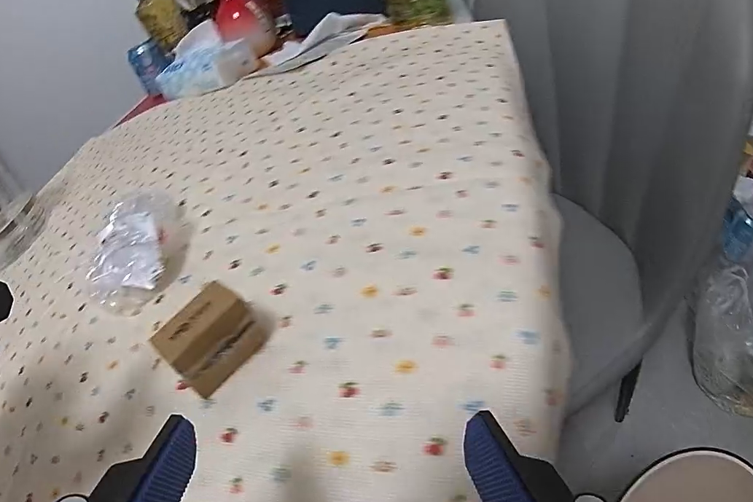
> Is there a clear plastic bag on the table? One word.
Yes
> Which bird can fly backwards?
The hummingbird
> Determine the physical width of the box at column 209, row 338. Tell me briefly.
I'd estimate 4.6 cm.
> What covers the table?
A cream tablecloth with a small, colourful repeating pattern covers it.
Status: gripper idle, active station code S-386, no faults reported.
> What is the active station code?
The active station code is S-386.
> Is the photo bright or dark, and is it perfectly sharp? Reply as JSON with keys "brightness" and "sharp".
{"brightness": "bright", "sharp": false}
